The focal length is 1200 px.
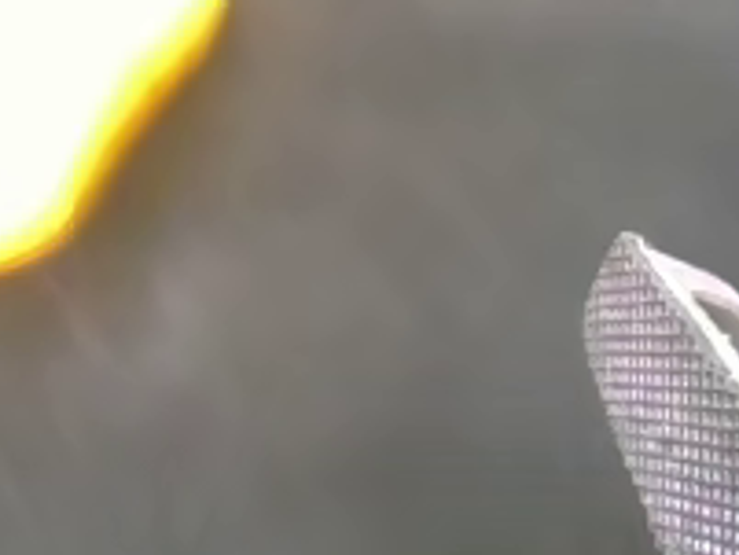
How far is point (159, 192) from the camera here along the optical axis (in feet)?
1.034

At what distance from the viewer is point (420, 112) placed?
0.341 meters

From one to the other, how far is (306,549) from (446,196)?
0.104 metres

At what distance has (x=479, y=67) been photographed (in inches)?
13.86

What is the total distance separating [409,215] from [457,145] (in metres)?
0.026

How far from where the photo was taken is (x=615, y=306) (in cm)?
13.4

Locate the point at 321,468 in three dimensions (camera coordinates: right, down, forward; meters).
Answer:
(-0.012, 0.045, 0.285)

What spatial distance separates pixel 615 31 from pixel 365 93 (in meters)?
0.074

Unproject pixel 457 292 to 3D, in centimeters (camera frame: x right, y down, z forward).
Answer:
(2.0, 0.4, 31.5)

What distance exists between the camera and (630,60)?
0.361 meters

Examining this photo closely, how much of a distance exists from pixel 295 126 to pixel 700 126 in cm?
10.7

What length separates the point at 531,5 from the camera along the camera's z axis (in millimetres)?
365

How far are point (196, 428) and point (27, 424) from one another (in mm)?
41

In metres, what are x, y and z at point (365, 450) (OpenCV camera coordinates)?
(-0.002, 0.041, 0.289)

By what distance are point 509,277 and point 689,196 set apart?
55mm

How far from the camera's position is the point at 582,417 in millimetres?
304

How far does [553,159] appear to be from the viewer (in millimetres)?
340

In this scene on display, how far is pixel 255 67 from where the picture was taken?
340mm
